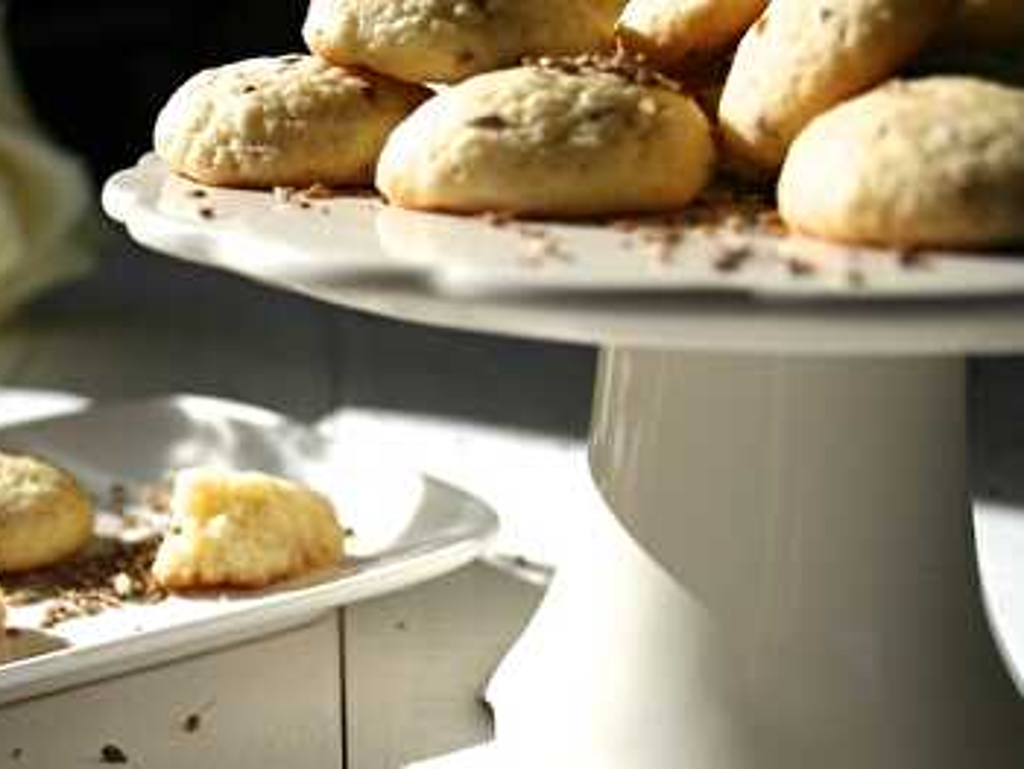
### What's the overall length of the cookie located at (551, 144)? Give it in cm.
5.8 centimeters

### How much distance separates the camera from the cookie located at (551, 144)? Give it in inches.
23.2 inches

